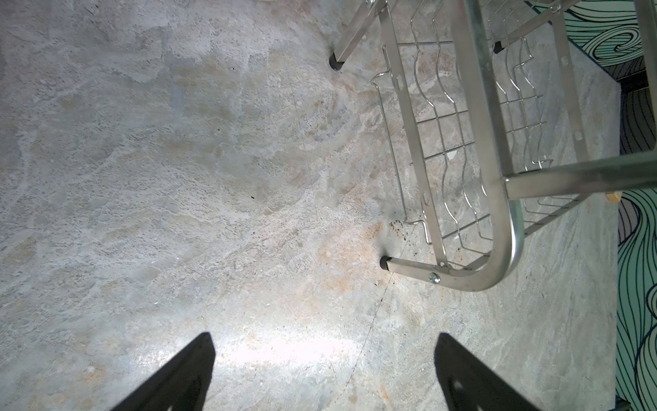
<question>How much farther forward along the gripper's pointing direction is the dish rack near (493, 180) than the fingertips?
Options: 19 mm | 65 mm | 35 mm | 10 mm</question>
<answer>65 mm</answer>
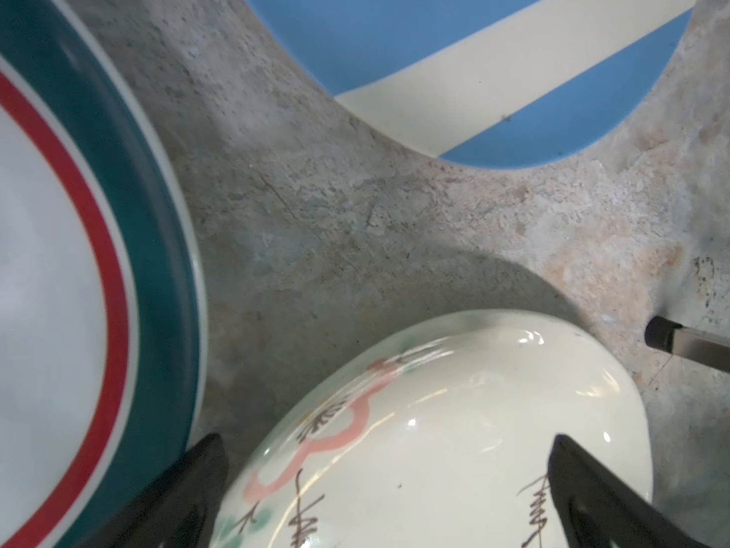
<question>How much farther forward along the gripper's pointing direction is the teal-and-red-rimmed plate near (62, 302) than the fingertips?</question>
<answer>17 mm</answer>
